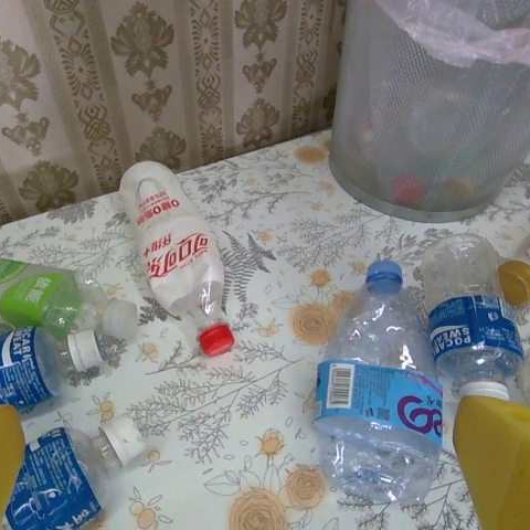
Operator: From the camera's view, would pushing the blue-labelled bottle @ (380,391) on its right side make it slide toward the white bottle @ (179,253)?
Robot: yes
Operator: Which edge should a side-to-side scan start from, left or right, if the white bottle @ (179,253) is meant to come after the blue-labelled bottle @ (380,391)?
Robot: right
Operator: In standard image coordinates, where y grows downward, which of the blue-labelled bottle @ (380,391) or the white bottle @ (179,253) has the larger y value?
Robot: the blue-labelled bottle
